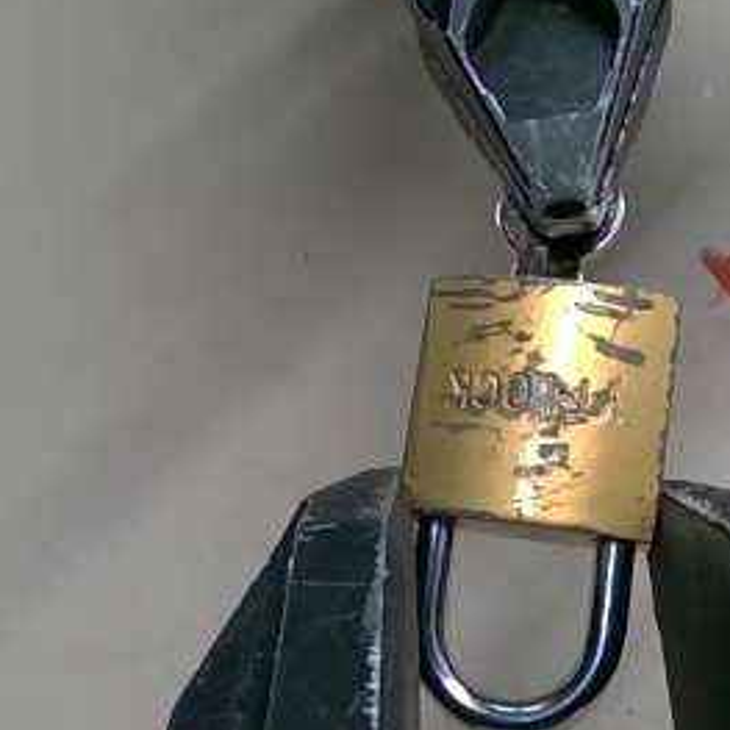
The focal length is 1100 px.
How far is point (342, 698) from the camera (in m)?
0.067
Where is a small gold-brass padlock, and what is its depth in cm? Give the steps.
Position in the image: (548, 376)
Edges: (418, 387), (668, 419)
Size in the image = sqrt((668 - 418)**2 + (419 - 387)**2) = 252 px
Physical size ~ 2.5 cm
Depth = focal length * physical size / size in the image = 1100 * 2.5 / 252 = 10.9 cm
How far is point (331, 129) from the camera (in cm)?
20.9
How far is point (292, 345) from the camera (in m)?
0.192
